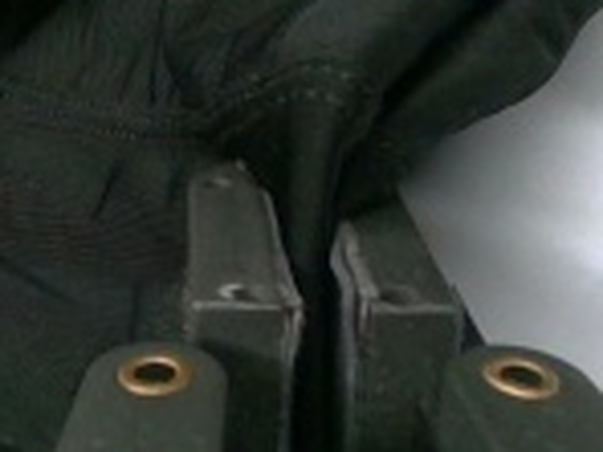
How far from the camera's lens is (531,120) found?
0.529 ft

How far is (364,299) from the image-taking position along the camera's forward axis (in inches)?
3.10

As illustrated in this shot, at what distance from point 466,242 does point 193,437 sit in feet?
0.320

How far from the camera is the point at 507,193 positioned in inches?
6.12

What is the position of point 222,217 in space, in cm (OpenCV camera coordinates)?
(-0.8, -0.1, 9.2)

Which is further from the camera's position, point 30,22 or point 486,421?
point 30,22

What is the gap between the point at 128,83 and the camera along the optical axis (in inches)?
5.95

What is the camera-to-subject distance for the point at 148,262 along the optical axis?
0.456 ft

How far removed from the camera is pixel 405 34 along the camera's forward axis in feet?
0.317

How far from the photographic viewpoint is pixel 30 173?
142mm

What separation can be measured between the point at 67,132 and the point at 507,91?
0.075 meters

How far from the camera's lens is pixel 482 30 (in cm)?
10.6

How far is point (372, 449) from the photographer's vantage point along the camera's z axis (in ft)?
0.263

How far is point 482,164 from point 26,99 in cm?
8.2

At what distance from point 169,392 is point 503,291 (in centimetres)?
9.0

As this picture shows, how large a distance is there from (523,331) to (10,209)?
0.084 m

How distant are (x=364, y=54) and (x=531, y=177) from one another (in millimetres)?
70

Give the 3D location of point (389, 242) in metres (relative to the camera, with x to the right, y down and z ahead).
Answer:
(0.008, 0.001, 0.089)

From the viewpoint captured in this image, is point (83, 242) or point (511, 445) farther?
point (83, 242)

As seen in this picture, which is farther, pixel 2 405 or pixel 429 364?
pixel 2 405

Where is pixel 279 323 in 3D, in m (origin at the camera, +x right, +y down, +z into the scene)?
(-0.002, 0.008, 0.077)
